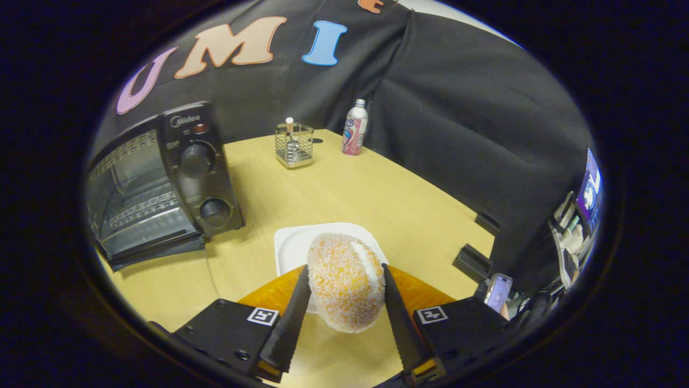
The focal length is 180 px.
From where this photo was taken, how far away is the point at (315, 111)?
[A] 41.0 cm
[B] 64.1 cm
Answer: [B] 64.1 cm
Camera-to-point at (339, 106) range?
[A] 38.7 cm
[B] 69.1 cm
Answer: [B] 69.1 cm
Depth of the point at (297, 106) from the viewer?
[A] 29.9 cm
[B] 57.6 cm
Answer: [B] 57.6 cm
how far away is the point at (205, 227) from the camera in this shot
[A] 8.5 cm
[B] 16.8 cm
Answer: [B] 16.8 cm
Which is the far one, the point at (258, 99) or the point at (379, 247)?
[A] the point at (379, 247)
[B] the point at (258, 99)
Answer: [B] the point at (258, 99)
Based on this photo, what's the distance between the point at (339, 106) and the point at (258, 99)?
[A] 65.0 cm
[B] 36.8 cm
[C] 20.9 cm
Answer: [B] 36.8 cm
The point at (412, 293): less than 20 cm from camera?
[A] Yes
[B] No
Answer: [A] Yes
